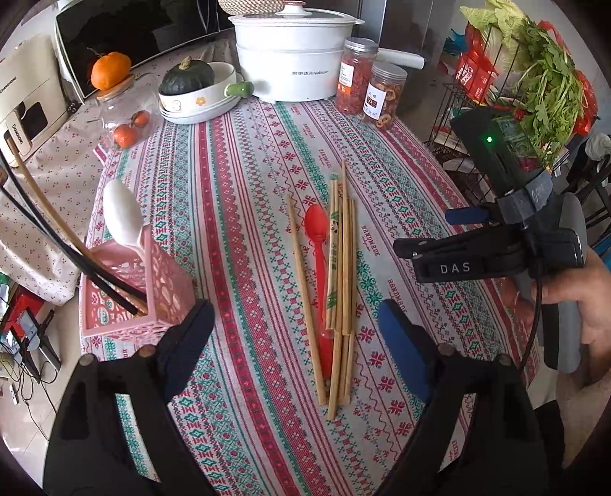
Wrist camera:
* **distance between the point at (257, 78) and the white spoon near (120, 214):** 0.354 m
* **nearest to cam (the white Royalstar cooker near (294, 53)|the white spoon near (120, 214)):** the white spoon
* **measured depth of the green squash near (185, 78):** 0.294 m
